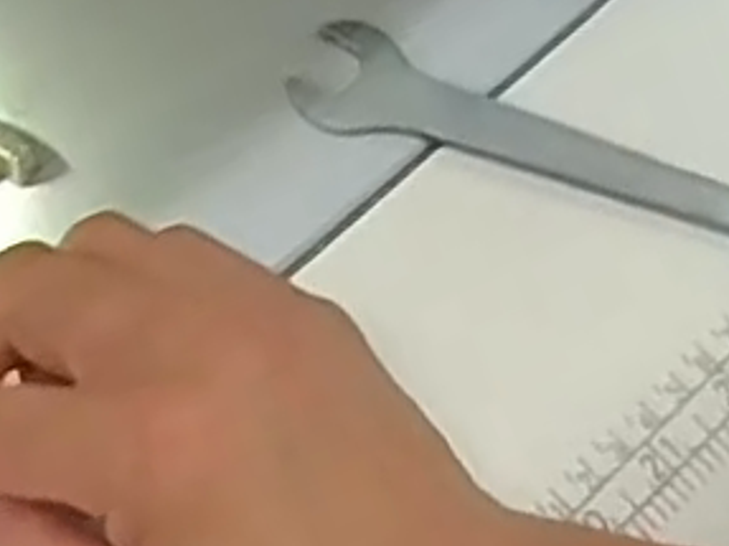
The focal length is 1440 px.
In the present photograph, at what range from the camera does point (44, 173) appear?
1.126ft

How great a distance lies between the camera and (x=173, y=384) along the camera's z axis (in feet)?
0.844

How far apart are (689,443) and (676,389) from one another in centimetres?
1.3

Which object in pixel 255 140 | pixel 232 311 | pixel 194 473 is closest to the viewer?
pixel 194 473

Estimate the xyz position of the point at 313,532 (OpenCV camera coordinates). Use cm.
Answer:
(-0.9, 4.6, 26.0)

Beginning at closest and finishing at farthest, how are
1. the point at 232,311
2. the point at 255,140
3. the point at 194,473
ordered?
the point at 194,473 < the point at 232,311 < the point at 255,140

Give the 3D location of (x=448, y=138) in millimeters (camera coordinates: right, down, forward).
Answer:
(20, -33, 359)

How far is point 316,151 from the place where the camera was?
35.5 cm

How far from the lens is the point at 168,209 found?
348 millimetres

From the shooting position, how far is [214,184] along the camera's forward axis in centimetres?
35.1

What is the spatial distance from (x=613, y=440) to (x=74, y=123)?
148 mm

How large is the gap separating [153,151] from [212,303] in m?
0.079

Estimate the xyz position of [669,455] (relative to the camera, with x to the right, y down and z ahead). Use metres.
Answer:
(0.068, 0.041, 0.341)

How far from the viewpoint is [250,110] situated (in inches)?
14.07

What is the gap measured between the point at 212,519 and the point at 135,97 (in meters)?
0.137

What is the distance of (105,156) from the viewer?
34.8 centimetres

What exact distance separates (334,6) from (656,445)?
0.132 meters

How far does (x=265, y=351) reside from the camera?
0.893 feet

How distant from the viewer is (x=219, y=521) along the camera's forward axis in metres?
0.254

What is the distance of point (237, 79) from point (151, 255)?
0.253 ft

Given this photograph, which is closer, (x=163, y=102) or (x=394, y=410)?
(x=394, y=410)

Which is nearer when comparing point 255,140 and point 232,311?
point 232,311

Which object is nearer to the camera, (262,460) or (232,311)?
(262,460)
